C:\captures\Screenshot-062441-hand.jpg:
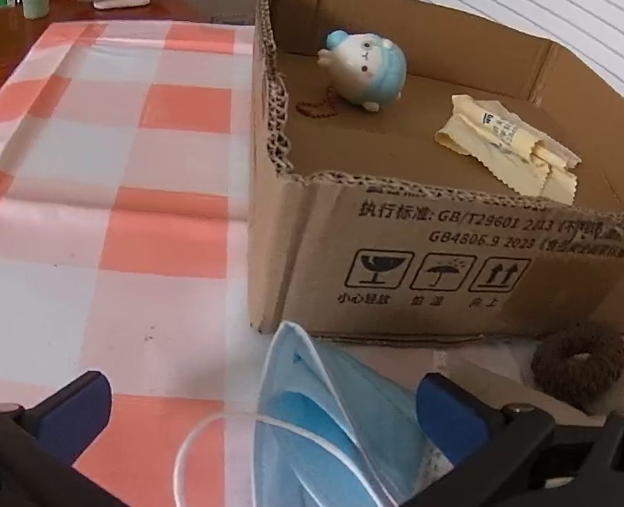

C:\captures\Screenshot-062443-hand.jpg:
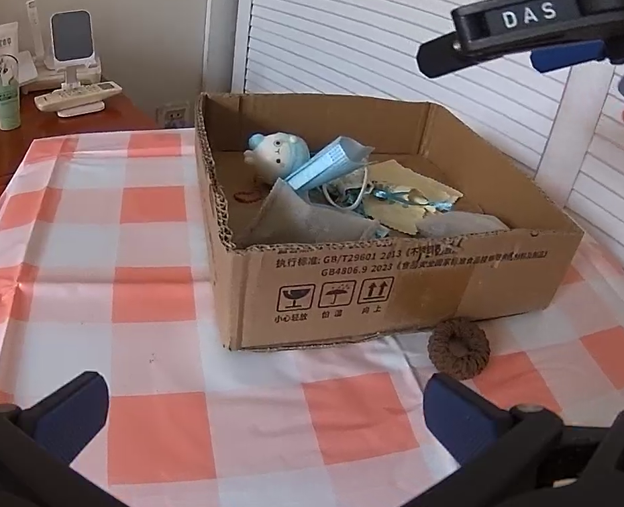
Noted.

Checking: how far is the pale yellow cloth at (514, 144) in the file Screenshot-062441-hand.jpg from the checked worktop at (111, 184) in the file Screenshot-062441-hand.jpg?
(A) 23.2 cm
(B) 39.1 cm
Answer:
A
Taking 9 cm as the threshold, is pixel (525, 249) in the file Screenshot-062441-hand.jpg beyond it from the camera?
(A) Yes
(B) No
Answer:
A
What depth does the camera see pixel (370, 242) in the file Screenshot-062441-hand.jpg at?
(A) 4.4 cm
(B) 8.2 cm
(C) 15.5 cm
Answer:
C
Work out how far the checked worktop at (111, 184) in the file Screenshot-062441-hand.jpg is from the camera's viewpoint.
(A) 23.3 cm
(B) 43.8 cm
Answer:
A
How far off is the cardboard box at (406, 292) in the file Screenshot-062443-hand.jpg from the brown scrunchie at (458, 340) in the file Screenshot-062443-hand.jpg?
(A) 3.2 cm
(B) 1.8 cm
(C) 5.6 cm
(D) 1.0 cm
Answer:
C
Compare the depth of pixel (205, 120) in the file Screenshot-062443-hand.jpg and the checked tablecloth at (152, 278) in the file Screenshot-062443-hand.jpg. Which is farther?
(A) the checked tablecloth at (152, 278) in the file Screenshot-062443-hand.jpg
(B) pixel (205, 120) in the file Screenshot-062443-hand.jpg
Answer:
B
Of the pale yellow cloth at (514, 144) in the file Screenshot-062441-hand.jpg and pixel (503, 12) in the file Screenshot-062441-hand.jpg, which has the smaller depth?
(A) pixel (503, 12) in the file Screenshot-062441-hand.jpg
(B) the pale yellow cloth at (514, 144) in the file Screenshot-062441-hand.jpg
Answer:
B
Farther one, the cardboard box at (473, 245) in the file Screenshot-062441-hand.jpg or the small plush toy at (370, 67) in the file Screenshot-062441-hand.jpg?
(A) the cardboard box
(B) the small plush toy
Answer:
B
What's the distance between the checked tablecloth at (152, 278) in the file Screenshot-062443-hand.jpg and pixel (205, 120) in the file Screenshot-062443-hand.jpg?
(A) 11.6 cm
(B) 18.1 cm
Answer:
B
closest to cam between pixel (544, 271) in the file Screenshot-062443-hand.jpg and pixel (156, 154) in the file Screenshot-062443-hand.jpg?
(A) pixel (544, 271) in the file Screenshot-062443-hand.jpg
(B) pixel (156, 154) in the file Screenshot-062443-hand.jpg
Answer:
A
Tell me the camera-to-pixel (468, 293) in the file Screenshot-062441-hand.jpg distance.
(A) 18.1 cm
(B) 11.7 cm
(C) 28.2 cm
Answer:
A
